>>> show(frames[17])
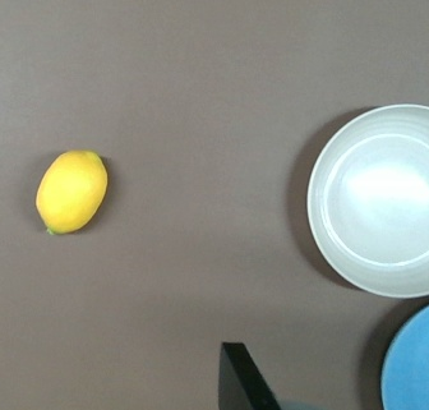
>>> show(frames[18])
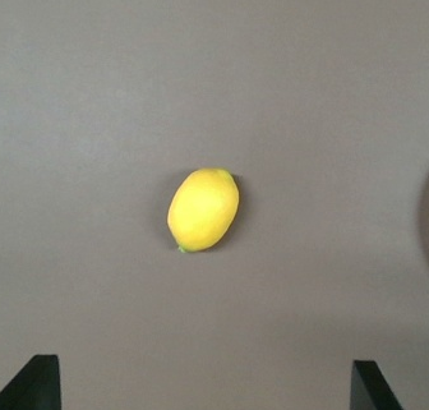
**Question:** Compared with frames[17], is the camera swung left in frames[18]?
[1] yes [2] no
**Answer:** [1] yes

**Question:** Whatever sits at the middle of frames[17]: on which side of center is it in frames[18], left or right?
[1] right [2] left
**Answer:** [1] right

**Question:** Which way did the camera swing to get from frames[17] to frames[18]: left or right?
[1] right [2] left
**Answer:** [2] left

